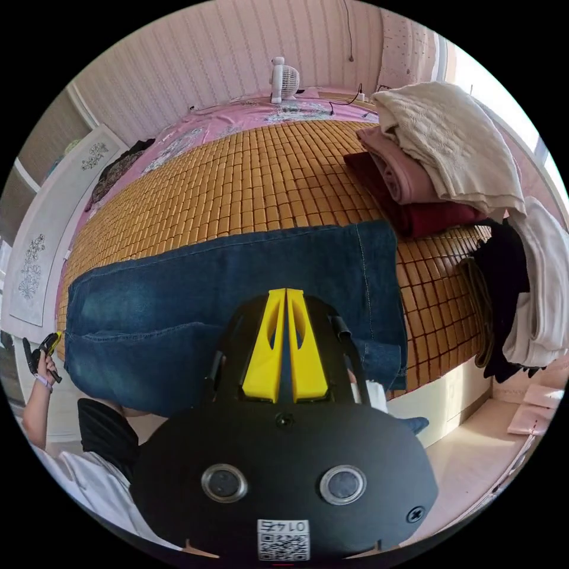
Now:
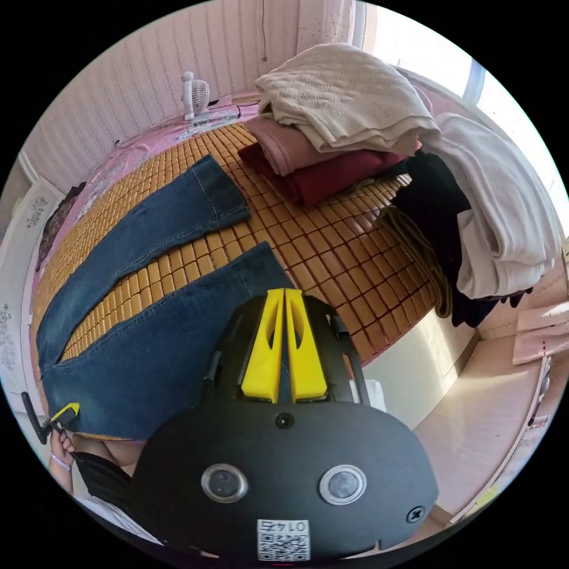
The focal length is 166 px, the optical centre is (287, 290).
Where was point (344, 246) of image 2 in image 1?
[430, 284]
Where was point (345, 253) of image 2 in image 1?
[431, 290]
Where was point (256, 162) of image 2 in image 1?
[363, 173]
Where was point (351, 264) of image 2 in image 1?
[432, 302]
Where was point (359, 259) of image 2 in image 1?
[439, 299]
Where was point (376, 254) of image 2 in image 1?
[451, 298]
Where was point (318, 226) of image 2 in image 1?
[414, 258]
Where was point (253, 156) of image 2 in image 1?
[360, 166]
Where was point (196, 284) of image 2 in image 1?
moved
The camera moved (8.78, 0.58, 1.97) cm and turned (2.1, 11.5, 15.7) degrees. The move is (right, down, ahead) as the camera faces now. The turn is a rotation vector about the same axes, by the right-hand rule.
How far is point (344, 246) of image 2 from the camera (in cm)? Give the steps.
In image 1: (430, 284)
Lens distortion: too large to triangulate
Depth by eye ≈ 21.6 cm
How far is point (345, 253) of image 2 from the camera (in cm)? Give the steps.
In image 1: (431, 290)
Lens distortion: too large to triangulate
Depth by eye ≈ 21.3 cm
